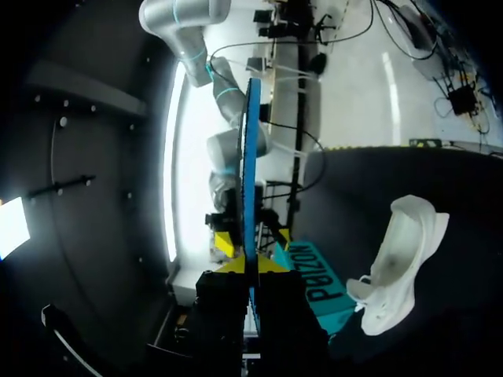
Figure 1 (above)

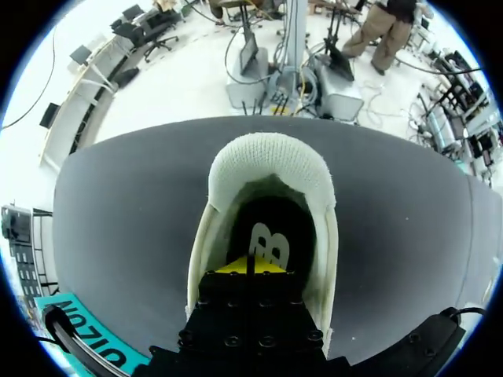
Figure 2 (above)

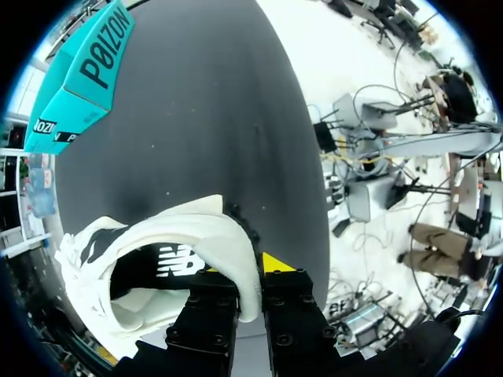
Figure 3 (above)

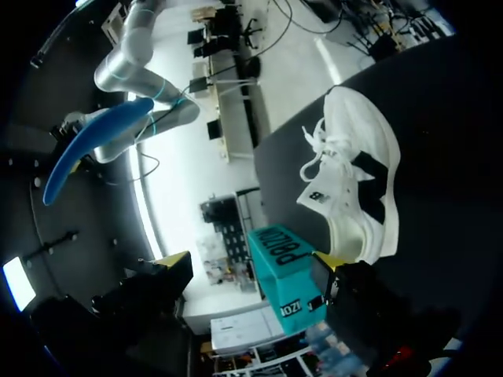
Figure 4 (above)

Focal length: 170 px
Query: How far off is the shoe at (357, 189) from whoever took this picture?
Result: 173mm
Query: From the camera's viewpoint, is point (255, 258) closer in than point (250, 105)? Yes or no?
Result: yes
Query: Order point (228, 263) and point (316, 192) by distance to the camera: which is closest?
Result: point (316, 192)
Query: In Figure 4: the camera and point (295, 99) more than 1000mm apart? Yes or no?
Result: yes
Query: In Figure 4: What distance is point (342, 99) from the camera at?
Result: 183mm
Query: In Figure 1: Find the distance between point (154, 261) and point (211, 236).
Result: 1582mm
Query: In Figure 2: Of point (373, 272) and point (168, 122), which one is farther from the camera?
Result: point (168, 122)
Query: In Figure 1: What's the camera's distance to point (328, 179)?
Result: 583mm
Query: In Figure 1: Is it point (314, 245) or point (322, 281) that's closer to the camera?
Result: point (322, 281)
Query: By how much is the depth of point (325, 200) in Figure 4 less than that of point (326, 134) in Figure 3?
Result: 734mm
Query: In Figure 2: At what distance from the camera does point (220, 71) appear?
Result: 1244mm
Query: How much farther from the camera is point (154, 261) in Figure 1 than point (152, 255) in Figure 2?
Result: 3023mm
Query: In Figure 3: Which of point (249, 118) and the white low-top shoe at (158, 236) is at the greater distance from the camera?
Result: point (249, 118)
